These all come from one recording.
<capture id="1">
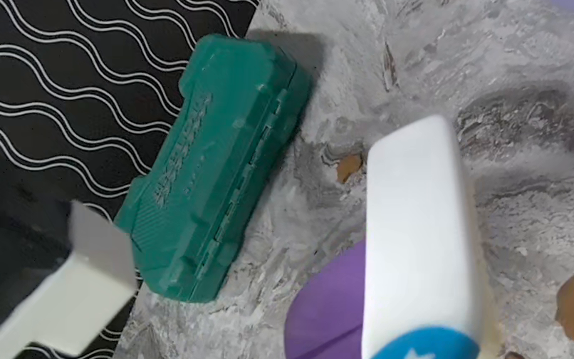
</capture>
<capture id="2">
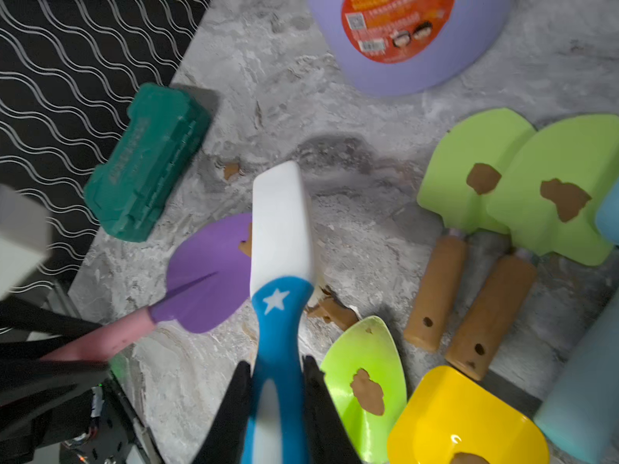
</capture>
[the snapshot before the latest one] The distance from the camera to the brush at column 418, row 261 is twelve centimetres.
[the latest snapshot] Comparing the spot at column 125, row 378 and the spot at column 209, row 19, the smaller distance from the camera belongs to the spot at column 125, row 378.
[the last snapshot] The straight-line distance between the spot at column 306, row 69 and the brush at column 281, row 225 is thirty centimetres.
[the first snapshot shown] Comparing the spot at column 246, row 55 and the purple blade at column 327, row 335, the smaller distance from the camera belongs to the purple blade at column 327, row 335.
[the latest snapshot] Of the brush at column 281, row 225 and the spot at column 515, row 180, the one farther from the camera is the spot at column 515, row 180.
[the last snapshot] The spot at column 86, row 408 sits thirty-two centimetres from the camera.
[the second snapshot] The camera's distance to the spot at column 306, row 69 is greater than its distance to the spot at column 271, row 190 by twenty centimetres.
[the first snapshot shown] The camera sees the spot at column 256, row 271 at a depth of forty-six centimetres.
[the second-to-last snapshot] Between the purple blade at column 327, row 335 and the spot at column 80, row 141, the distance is fifty centimetres.
